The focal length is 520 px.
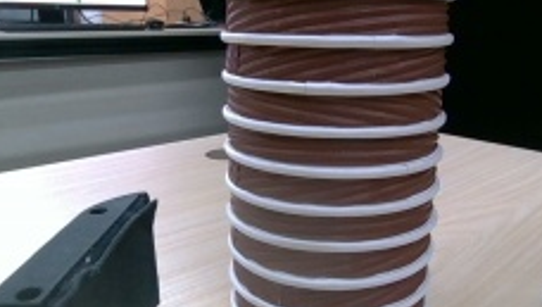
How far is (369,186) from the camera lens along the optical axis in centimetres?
17.6

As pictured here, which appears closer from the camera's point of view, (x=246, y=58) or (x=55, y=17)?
(x=246, y=58)

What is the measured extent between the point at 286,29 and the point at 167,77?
5.009 ft

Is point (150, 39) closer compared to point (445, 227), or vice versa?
point (445, 227)

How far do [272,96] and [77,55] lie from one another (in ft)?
4.518

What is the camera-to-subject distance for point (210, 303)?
256mm

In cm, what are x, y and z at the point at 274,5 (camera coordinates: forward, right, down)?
(16.9, 0.1, -4.7)

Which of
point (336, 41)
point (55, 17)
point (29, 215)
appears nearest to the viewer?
point (336, 41)

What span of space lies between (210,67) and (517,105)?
1.207 metres

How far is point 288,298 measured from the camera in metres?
0.191

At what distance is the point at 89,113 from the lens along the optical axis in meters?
1.514

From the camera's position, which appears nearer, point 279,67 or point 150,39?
point 279,67

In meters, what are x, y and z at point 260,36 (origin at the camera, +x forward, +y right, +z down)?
(0.172, -0.003, -0.038)

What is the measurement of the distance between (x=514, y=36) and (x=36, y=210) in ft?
1.948

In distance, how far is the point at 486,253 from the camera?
30.2 centimetres

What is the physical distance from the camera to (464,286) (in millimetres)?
263

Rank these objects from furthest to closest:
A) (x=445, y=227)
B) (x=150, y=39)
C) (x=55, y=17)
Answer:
(x=55, y=17) → (x=150, y=39) → (x=445, y=227)

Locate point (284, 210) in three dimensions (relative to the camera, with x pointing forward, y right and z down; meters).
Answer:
(0.180, 0.005, 0.020)

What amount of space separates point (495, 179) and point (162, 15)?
1679 millimetres

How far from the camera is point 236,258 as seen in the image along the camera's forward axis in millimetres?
211

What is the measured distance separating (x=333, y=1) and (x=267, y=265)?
0.097 meters

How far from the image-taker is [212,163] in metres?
0.512

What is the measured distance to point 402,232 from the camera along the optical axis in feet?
0.611
